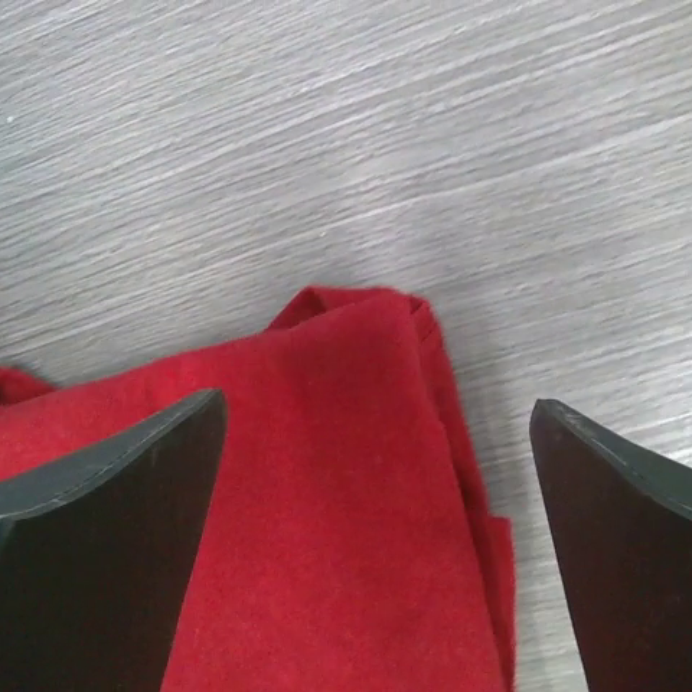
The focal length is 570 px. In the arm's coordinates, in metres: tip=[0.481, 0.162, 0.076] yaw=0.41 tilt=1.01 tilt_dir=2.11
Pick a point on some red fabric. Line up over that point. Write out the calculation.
Red fabric: pixel (352, 568)
Going straight down, the gripper lands at: (393, 413)
Gap right in the picture: about -0.013 m
Gap up in the picture: about -0.048 m
Picture right, in the arm's axes = (cos(yaw), sin(yaw)) = (cos(0.41), sin(0.41)) = (0.917, 0.399)
Picture up, in the arm's axes = (-sin(yaw), cos(yaw)) = (-0.399, 0.917)
Move = gap right * picture right + gap up * picture up = -0.013 * (0.917, 0.399) + (-0.048) * (-0.399, 0.917) = (0.007, -0.049) m
New position = tip + move = (0.481, 0.162) + (0.007, -0.049) = (0.488, 0.113) m
Length of the move = sqrt(0.007^2 + (-0.049)^2) = 0.049 m
Lined up already (within 0.02 m)? 0.049 >= 0.02, so no
